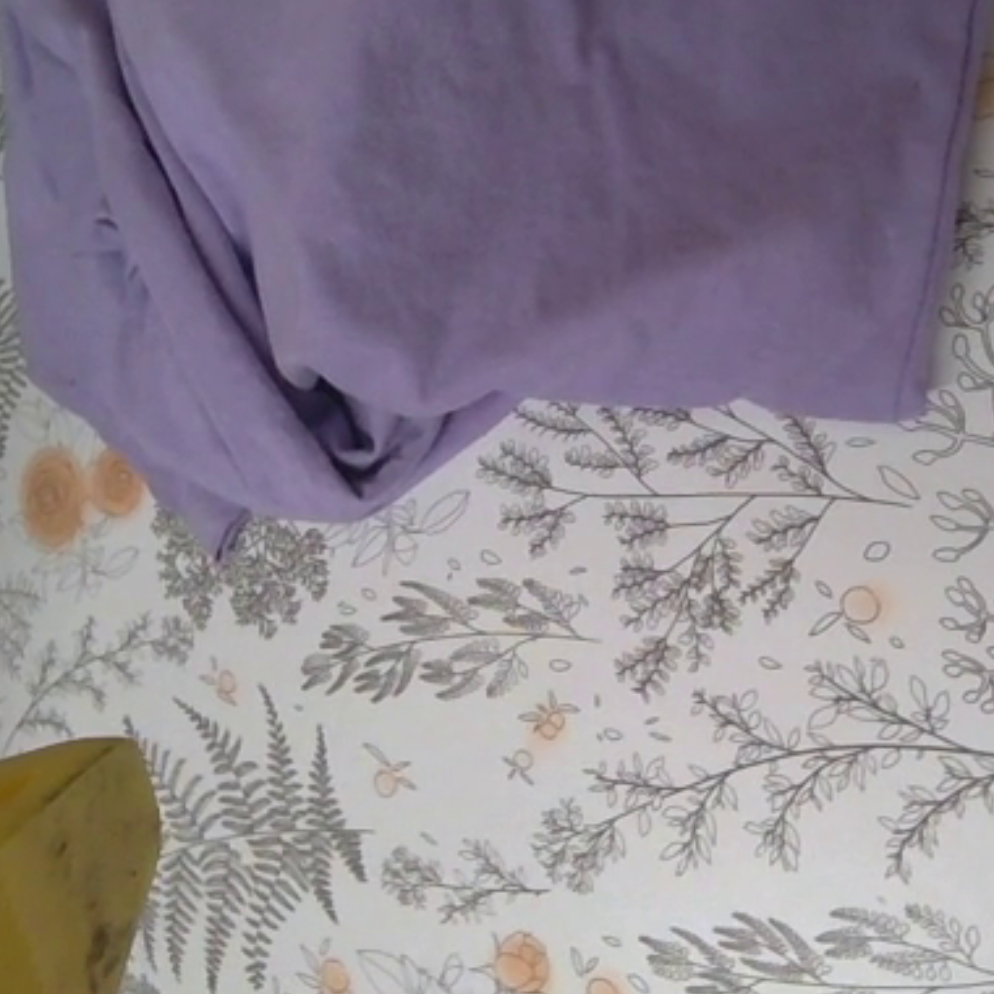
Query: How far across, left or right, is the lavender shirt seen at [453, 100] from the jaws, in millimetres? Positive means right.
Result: -30
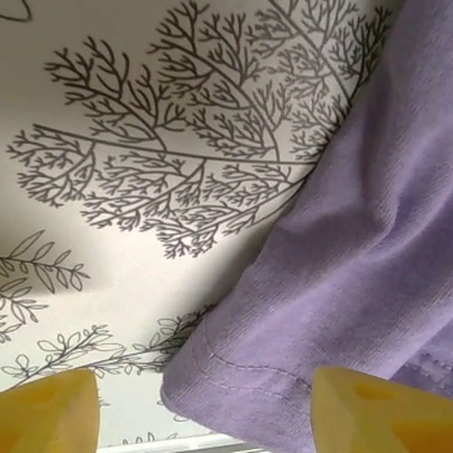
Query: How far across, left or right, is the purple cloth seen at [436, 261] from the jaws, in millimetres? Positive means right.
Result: +52
